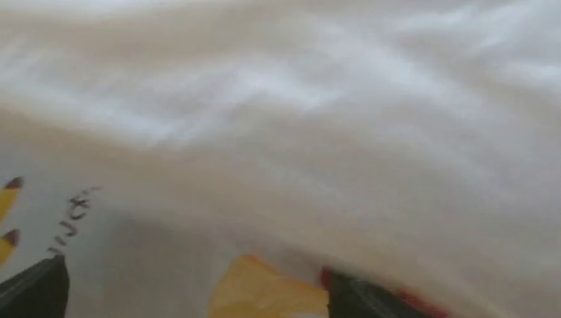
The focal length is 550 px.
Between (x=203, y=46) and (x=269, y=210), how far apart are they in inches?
3.92

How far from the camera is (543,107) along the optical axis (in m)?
0.30

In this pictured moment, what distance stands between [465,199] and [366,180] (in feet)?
0.16

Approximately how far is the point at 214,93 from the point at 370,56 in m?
0.09

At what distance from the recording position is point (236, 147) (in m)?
0.26

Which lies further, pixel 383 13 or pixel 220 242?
pixel 383 13

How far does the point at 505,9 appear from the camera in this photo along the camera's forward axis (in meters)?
0.33

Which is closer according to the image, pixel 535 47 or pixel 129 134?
pixel 129 134

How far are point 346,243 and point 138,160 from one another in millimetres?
107

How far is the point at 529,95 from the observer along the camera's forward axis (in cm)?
30.1

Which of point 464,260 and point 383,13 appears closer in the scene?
point 464,260

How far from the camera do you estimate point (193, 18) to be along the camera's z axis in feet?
1.00

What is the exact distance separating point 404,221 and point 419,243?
1.2 cm

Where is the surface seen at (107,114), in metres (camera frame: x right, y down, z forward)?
(-0.088, -0.023, 0.274)

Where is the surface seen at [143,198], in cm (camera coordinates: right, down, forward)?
(-6.7, 1.9, 26.4)

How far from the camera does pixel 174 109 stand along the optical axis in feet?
0.91

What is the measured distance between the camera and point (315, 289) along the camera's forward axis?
0.25m

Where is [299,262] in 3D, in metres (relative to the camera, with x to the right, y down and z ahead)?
(0.009, 0.050, 0.265)

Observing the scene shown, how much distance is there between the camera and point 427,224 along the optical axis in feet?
0.87

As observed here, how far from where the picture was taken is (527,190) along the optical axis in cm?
28.0

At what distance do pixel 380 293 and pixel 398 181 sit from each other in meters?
0.16
